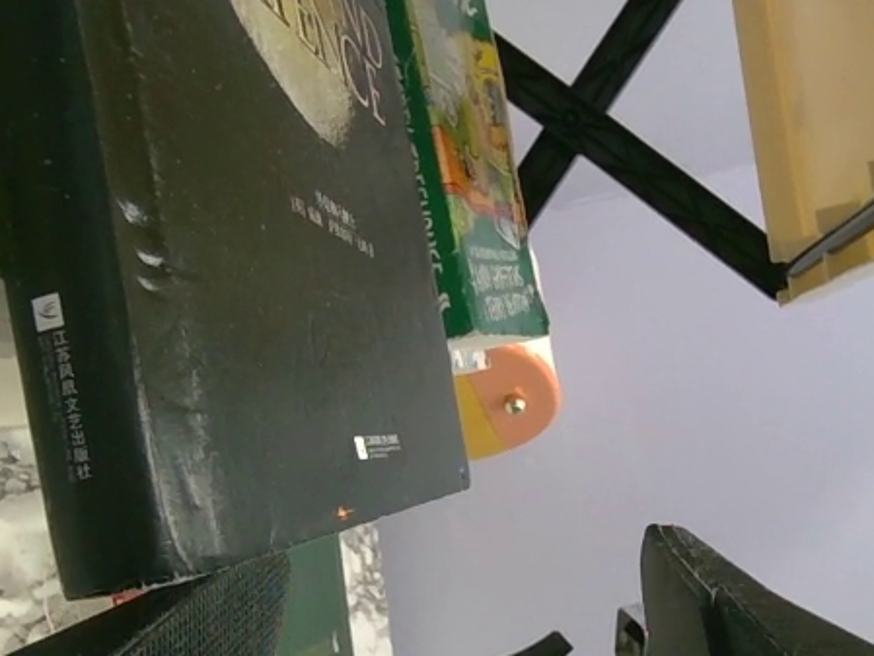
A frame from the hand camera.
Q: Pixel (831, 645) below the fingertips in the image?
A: Yep.
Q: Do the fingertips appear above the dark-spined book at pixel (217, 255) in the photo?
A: Nope.
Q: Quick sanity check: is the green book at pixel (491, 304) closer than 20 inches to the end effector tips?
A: Yep.
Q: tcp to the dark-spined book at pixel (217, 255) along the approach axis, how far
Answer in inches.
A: Approx. 0.7 inches.
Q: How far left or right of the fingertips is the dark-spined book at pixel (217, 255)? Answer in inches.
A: Left by 1.3 inches.
